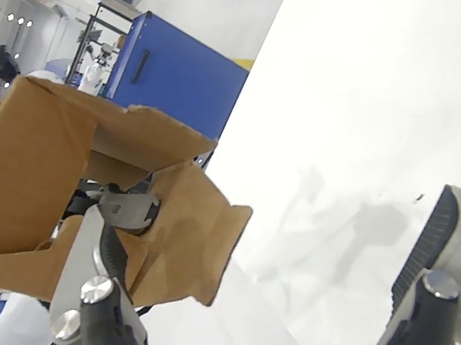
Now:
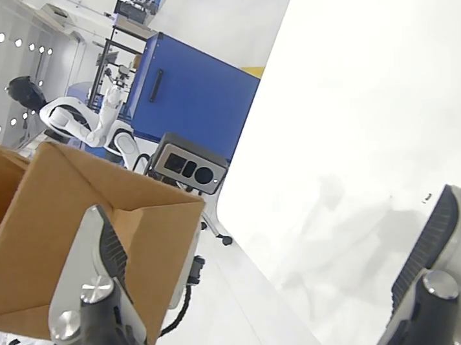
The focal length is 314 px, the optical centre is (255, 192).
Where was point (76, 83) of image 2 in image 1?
[54, 59]
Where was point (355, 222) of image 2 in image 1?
[338, 218]
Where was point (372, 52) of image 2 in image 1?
[367, 48]
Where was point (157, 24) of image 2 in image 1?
[145, 6]
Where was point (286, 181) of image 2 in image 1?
[269, 172]
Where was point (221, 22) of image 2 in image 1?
[212, 11]
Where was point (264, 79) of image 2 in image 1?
[253, 72]
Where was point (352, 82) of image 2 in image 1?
[344, 76]
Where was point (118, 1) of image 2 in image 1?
out of view
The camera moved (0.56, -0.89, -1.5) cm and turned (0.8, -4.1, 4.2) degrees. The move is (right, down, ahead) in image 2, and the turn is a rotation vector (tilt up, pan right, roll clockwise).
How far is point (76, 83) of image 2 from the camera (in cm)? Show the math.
Same point in image 1: (54, 59)
Lens distortion: too large to triangulate
Depth by eye ≈ 547.0 cm
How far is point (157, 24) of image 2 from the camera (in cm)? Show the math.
Same point in image 1: (145, 6)
Lens distortion: too large to triangulate
Depth by eye ≈ 561.6 cm
